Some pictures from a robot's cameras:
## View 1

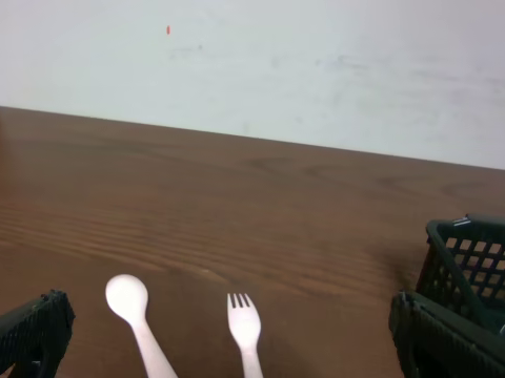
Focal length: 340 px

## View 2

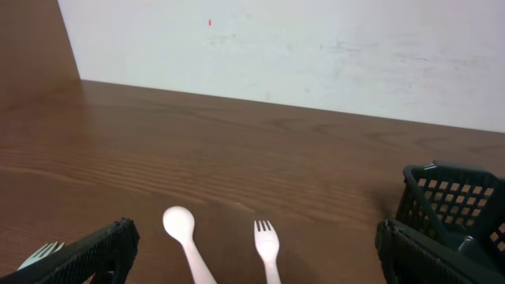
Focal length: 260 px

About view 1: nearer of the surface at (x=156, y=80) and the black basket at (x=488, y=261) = black basket at (x=488, y=261)
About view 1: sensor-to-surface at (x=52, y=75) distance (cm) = 58
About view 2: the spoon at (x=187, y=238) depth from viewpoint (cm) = 28
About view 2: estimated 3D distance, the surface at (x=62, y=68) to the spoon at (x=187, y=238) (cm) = 58
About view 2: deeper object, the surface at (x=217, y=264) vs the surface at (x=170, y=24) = surface at (x=170, y=24)
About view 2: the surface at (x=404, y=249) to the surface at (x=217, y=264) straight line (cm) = 22
